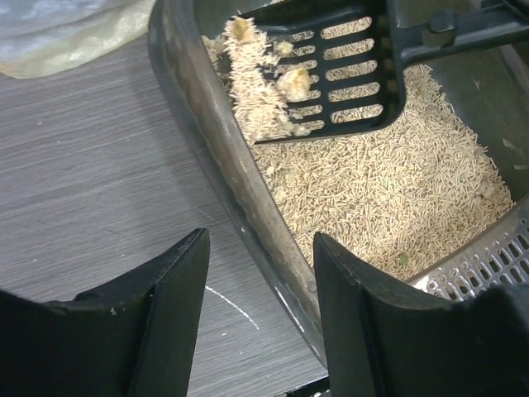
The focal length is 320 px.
**Question:** A bar sliding in from the left side of the image would reach which one last, the scoop handle at pixel (498,25) or the white scratch at pixel (246,316)?
**Answer:** the scoop handle

**Question:** A gripper starting at the camera moves straight at a fixed speed. Which of the scoop handle at pixel (498,25) or the white scratch at pixel (246,316) takes less time to reach?
**Answer:** the scoop handle

**Question:** From the camera's viewpoint, on which side of the scoop handle at pixel (498,25) is the white scratch at pixel (246,316) not located: right or left?
**Answer:** right

**Question:** Suppose a lens blur is added that grows stronger with distance from the camera. Which of the white scratch at pixel (246,316) or the scoop handle at pixel (498,25) would be less blurred?
**Answer:** the scoop handle

**Question:** If every pixel's y were replaced by height minus y, which side would the litter box at pixel (491,105) land on, left or right?
**Answer:** right

